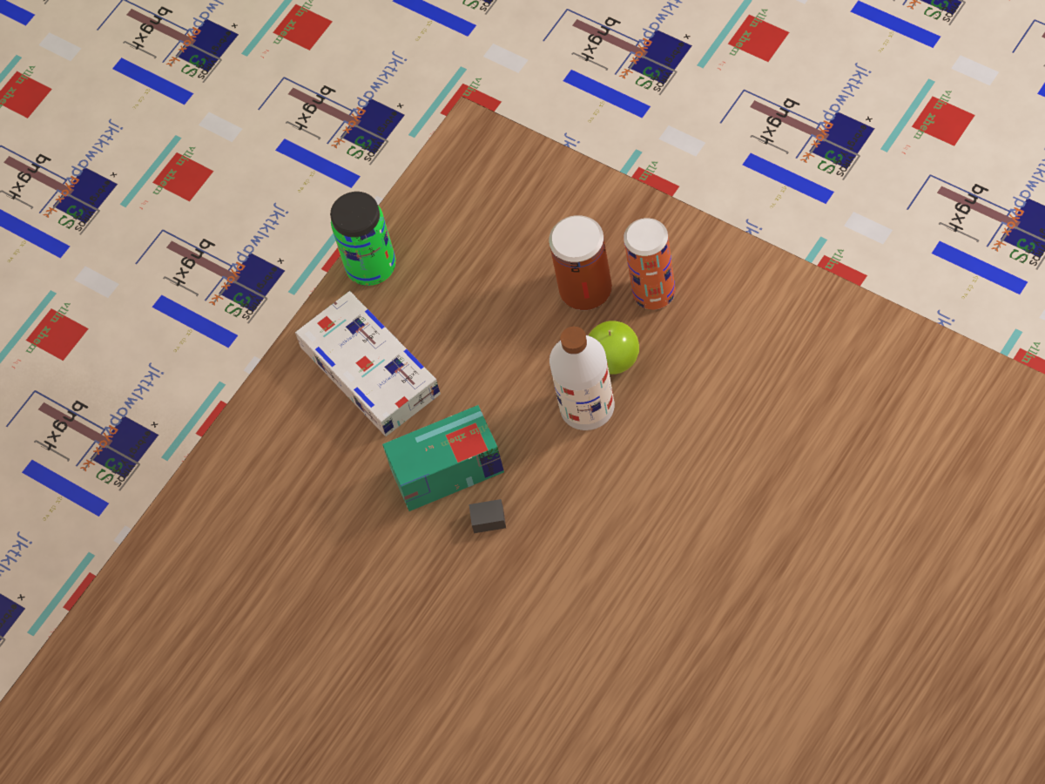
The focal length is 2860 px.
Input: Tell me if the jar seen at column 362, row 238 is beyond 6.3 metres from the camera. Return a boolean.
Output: False
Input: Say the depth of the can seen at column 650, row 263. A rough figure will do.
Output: It's 3.4 metres away.
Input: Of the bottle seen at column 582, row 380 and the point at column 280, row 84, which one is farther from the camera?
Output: The point at column 280, row 84 lies farther out.
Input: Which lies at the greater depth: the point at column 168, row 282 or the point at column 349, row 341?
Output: The point at column 168, row 282 is the farther one.
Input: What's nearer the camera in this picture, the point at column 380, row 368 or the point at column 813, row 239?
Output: the point at column 380, row 368
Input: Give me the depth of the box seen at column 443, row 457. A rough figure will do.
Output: Looks like 3.4 metres.
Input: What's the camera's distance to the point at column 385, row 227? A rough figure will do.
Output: I'd say 3.5 metres.
